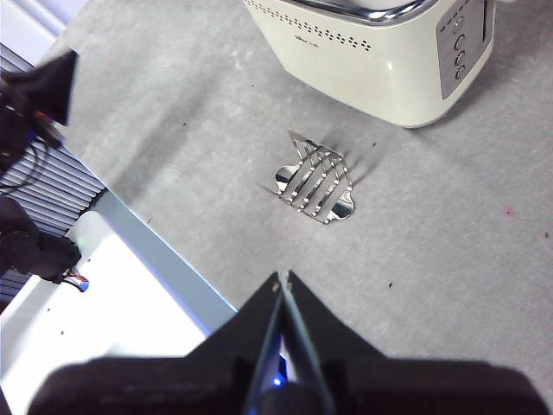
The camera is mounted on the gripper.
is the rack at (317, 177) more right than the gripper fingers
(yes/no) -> Yes
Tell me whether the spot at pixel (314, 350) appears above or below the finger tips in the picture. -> Below
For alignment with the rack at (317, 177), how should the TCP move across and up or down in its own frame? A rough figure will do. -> 2 inches to the right; 3 inches down
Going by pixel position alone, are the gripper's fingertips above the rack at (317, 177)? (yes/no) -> No
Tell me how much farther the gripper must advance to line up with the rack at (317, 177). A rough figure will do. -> ~14 inches
